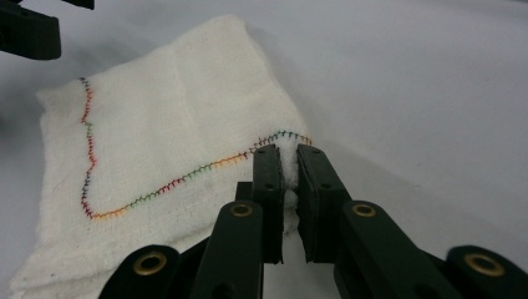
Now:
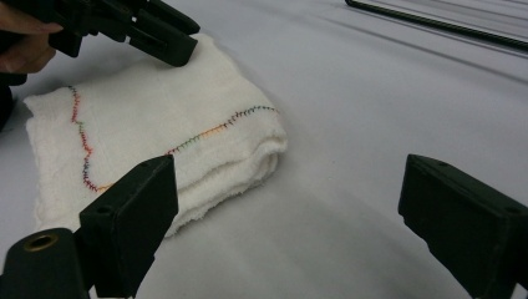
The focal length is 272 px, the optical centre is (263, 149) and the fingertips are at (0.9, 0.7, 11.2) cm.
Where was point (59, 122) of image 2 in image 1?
[70, 120]
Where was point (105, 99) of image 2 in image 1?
[116, 97]
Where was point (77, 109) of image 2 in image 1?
[89, 106]
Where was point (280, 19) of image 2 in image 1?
out of view
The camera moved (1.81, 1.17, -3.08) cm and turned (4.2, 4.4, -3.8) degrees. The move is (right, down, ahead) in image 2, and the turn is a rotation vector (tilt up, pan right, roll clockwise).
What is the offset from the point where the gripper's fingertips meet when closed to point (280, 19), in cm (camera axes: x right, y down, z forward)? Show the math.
Match in image 1: out of view, so can't triangulate
Depth ~ 23.0 cm
Right of the camera = (x - centre x) * depth / focal length = (280 - 263) * 23.0 / 272 = 1.4 cm
Down from the camera = (y - centre y) * depth / focal length = (19 - 149) * 23.0 / 272 = -11.0 cm
From the fingertips = (right, down, depth) - fingertips = (1.4, -11.0, 23.0) - (0.9, 0.7, 11.2) = (0.5, -11.7, 11.8) cm
If I closed now, would that point be between the fingertips? no
